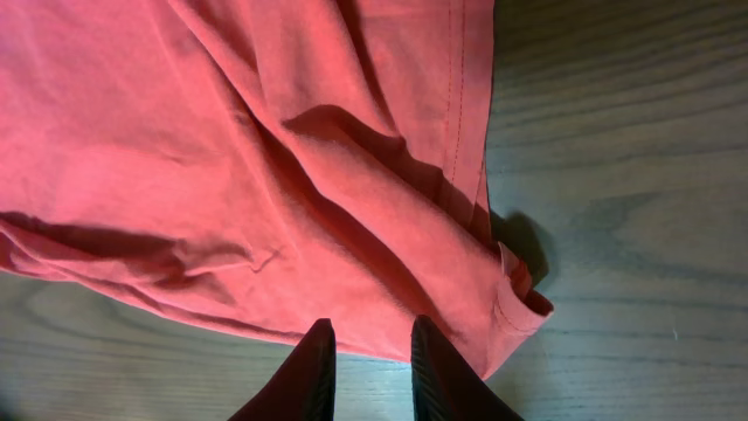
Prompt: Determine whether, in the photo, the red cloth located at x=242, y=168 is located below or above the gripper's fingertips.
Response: The red cloth located at x=242, y=168 appears above the gripper's fingertips in the photo.

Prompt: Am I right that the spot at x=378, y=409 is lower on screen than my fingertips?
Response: Yes.

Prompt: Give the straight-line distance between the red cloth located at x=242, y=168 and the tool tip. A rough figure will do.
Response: 0.15 m from the fingertips.

